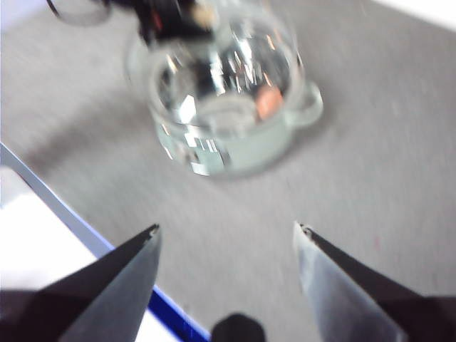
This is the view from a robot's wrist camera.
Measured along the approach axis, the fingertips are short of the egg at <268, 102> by 415 millimeters.
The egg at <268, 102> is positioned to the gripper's right.
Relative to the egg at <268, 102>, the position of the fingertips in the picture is lower.
